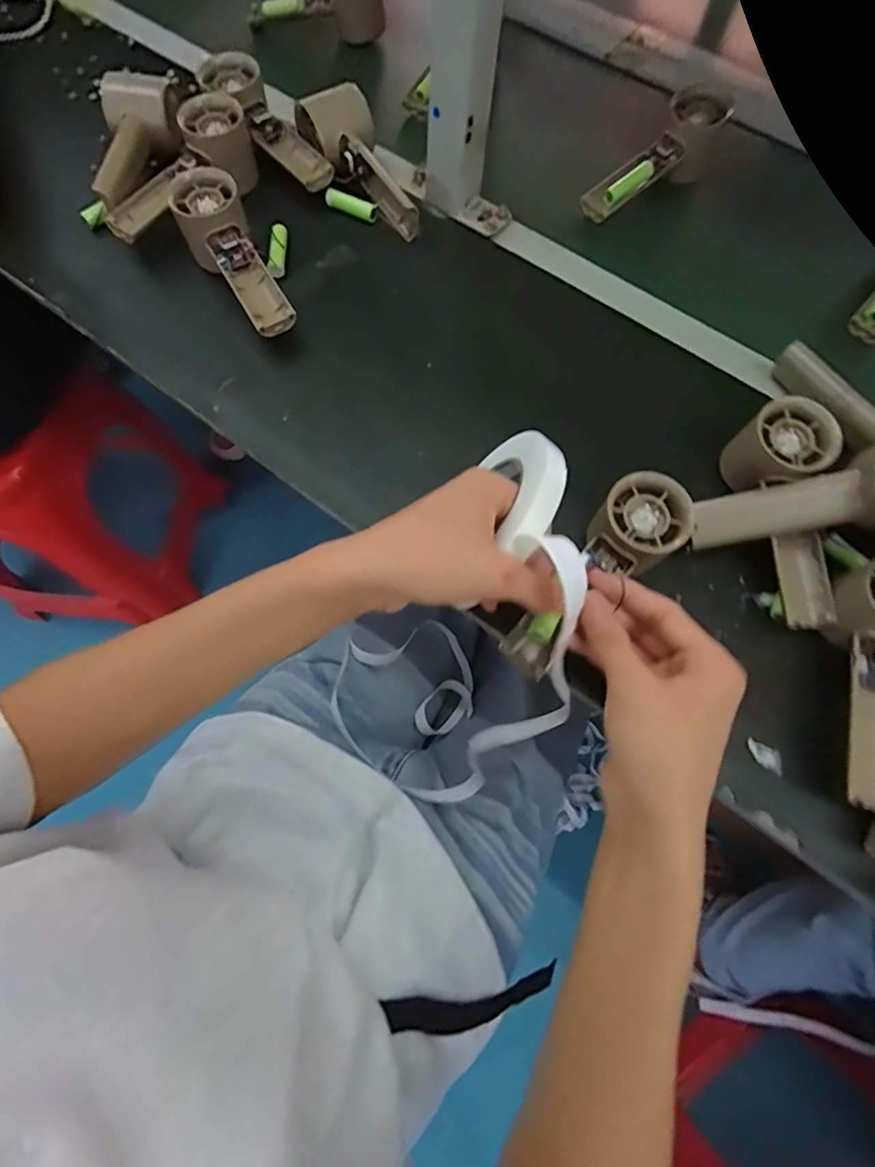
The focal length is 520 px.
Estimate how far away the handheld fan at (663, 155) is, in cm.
50.8
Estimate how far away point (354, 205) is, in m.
0.480
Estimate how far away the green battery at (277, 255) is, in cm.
46.7
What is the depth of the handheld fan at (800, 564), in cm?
38.0
